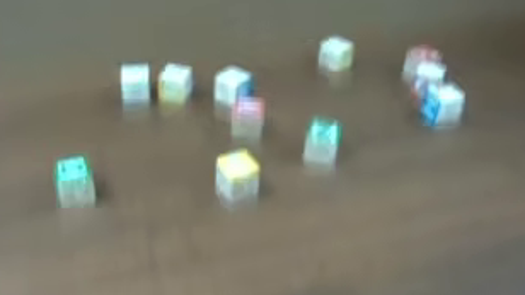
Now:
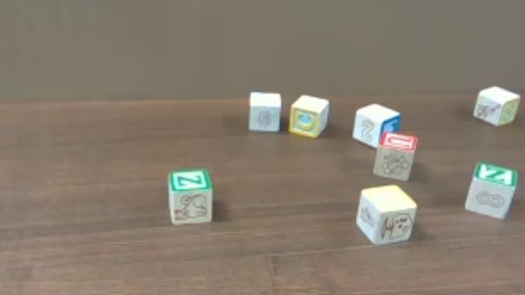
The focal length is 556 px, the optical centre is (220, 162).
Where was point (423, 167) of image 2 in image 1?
[273, 124]
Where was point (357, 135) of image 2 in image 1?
[218, 96]
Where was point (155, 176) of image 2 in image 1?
[43, 163]
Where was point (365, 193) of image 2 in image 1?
[219, 162]
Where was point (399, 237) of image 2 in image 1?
[249, 196]
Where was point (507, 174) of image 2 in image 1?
[332, 129]
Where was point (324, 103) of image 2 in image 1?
[186, 71]
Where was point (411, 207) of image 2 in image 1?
[255, 170]
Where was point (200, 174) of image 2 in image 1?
[81, 160]
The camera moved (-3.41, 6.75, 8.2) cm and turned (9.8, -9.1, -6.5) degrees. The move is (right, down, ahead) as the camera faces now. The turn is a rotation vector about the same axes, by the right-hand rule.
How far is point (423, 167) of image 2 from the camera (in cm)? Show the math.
Same point in image 1: (273, 124)
Lens distortion: small
Without the rotation = (273, 124) rotated by (-9.8, 9.1, 6.5) degrees = (363, 231)
Disparity in y = 231 − 167 = 64 px
Pixels from centre = 231 − 162 = 69 px
Depth = (focal length × move down − pixels from centre × move ahead) ÷ disparity = (556 × 6.75 − 69 × 8.2) ÷ 64 = (3753 − 565.8) ÷ 64 = 3187.2 ÷ 64 = 49.8 cm
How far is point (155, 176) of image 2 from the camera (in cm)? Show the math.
Same point in image 1: (43, 163)
Lens distortion: small
Without the rotation = (43, 163) rotated by (-9.8, 9.1, 6.5) degrees = (130, 242)
Disparity in y = 242 − 176 = 66 px
Pixels from centre = 242 − 162 = 80 px
Depth = (focal length × move down − pixels from centre × move ahead) ÷ disparity = (556 × 6.75 − 80 × 8.2) ÷ 66 = (3753 − 656) ÷ 66 = 3097 ÷ 66 = 46.9 cm
